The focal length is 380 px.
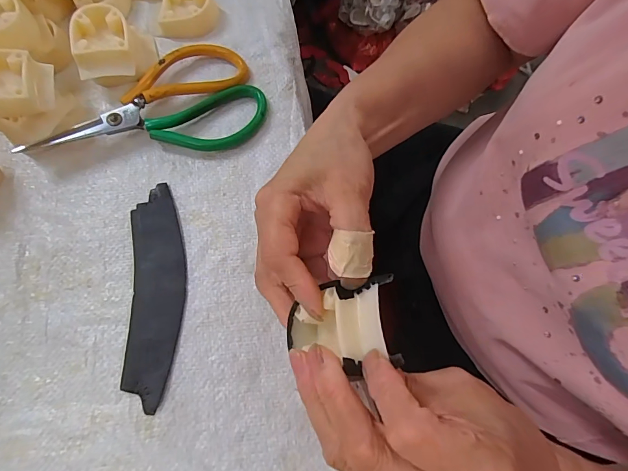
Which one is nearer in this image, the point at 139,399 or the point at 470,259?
the point at 139,399

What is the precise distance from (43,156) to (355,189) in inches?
10.63

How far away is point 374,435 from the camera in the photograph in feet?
0.542

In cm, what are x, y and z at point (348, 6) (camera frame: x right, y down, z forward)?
(9.5, -65.9, 105.0)

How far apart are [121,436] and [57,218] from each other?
16.8 centimetres

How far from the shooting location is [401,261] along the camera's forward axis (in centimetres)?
39.6

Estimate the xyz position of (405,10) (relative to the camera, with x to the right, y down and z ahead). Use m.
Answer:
(0.261, -0.652, 1.070)

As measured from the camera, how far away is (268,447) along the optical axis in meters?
0.253

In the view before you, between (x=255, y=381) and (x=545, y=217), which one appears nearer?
(x=545, y=217)

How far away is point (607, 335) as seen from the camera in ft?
0.676

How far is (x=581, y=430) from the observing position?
29.4 cm

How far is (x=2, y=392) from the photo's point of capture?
0.252 metres

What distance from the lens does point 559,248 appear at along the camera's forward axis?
8.78 inches

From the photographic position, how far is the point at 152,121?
0.296 meters

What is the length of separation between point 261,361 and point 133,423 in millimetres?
92

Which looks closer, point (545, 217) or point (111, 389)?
point (545, 217)

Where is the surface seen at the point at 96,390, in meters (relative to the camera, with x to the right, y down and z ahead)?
(-0.149, 0.105, 0.255)

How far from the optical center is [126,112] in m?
0.291

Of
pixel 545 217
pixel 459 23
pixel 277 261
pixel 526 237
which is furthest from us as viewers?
pixel 459 23

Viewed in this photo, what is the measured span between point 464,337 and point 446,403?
0.161m

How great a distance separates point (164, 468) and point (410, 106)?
0.955ft

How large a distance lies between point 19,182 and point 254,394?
0.255 meters

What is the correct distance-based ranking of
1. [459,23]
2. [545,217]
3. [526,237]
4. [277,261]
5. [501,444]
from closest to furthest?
[501,444] → [277,261] → [545,217] → [526,237] → [459,23]
